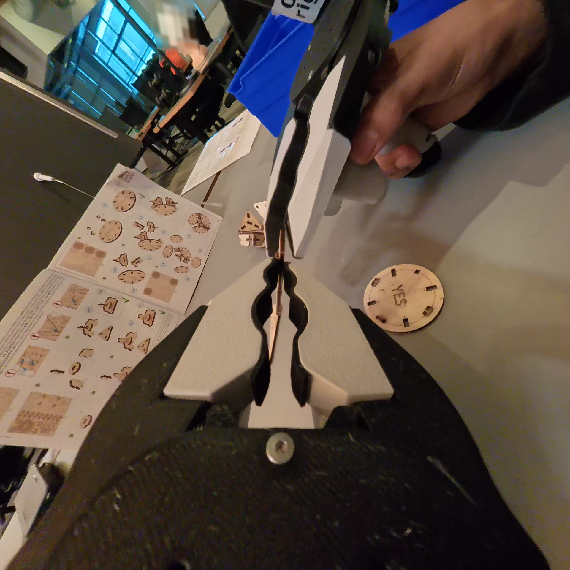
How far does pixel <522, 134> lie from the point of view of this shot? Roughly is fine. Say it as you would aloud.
Seventeen centimetres.
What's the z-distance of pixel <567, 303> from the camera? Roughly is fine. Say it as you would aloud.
Twelve centimetres.
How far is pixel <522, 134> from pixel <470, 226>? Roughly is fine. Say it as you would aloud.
Eight centimetres.
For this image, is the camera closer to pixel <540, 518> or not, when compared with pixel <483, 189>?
Yes.
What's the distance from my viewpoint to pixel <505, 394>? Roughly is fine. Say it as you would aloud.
Twelve centimetres.
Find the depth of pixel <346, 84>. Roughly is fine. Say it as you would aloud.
Eleven centimetres.
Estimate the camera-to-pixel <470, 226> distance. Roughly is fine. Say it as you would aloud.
Seventeen centimetres.
